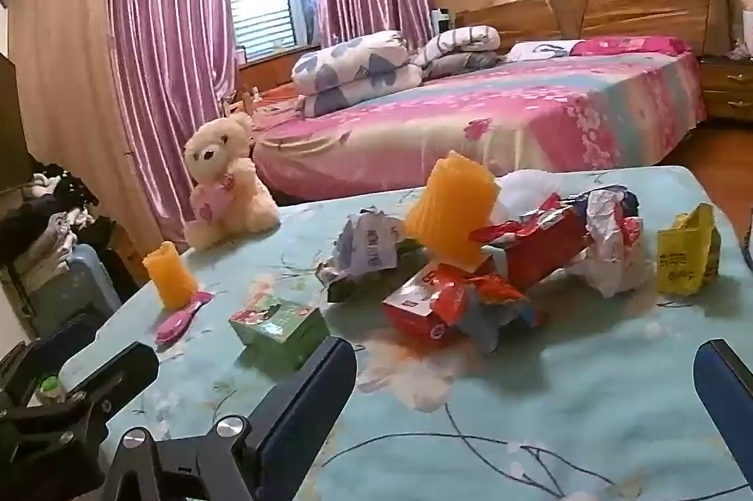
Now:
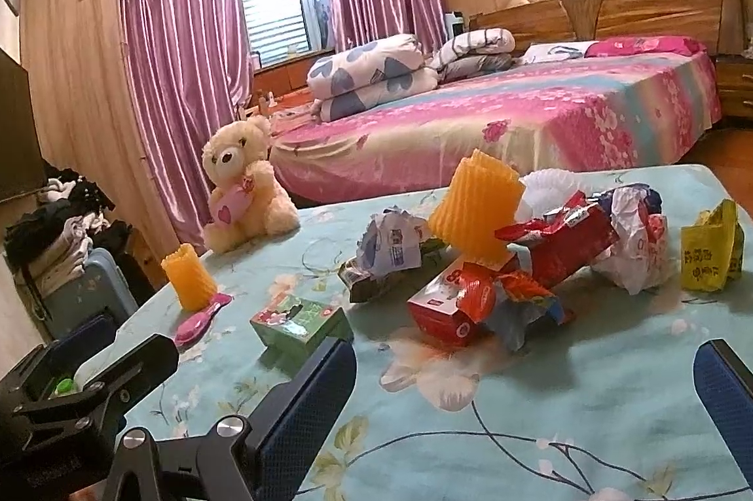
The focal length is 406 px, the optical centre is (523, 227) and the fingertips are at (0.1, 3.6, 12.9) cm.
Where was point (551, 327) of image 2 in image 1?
[524, 329]
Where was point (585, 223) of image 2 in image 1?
[559, 225]
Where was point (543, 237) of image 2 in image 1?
[516, 239]
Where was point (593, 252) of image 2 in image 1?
[567, 255]
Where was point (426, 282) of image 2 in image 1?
[402, 282]
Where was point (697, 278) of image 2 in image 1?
[672, 282]
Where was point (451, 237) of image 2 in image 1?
[426, 238]
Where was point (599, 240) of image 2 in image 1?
[573, 242]
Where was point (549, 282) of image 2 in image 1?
[522, 284]
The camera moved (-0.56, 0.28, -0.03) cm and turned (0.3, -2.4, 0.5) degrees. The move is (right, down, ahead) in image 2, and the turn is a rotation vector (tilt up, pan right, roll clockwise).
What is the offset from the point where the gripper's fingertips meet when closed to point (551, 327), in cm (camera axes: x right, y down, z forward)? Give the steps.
Match in image 1: (524, 329)
Lens distortion: small
Without the rotation = (524, 329) rotated by (-0.3, 2.4, -0.5) degrees = (542, 331)
Parallax in x = 542 - 551 = -9 px, too small to triangulate
Estimated depth ~ 24.5 cm
Right of the camera ~ 1.7 cm
Down from the camera ~ 6.2 cm
Offset = (right, down, depth) - fingertips = (1.7, 6.2, 24.5) - (0.1, 3.6, 12.9) = (1.6, 2.6, 11.6) cm
Between the fingers? no
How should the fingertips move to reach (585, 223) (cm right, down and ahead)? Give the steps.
Match in image 1: (559, 225)
Lens distortion: small
Without the rotation = (559, 225) rotated by (-0.3, 2.4, -0.5) degrees = (576, 227)
Parallax in x = 576 - 585 = -9 px, too small to triangulate
Estimated depth ~ 24.6 cm
Right of the camera = (x - centre x) * depth / focal length = (585 - 523) * 24.6 / 406 = 3.8 cm
Down from the camera = (y - centre y) * depth / focal length = (223 - 227) * 24.6 / 406 = -0.2 cm
Offset = (right, down, depth) - fingertips = (3.8, -0.2, 24.6) - (0.1, 3.6, 12.9) = (3.7, -3.8, 11.7) cm
Between the fingers? no
